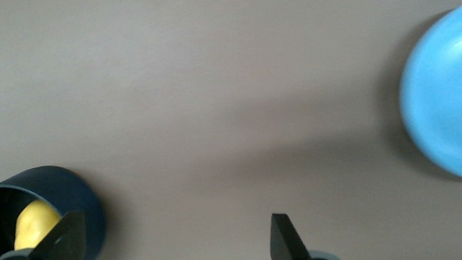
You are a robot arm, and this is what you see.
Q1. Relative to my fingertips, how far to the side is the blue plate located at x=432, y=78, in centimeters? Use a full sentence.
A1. Taken left-right from the claw, the blue plate located at x=432, y=78 is located 26.7 centimeters to the right.

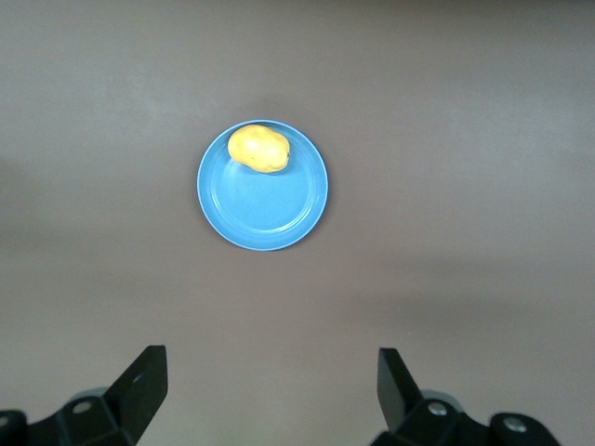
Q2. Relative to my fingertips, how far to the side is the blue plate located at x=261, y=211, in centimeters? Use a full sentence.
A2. Taken left-right from the claw, the blue plate located at x=261, y=211 is located 4.6 centimeters to the left.

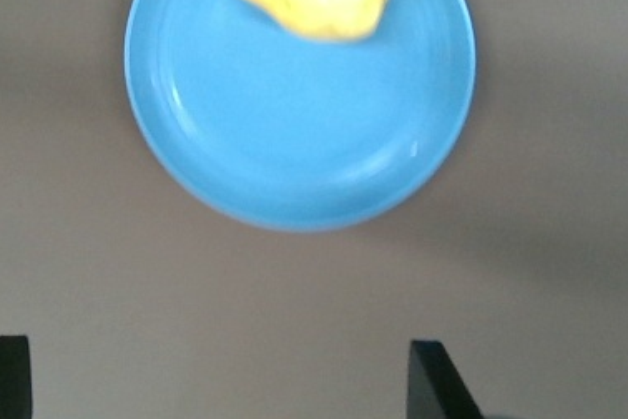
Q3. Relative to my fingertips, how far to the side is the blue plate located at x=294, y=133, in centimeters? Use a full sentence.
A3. Taken left-right from the claw, the blue plate located at x=294, y=133 is located 2.9 centimeters to the right.

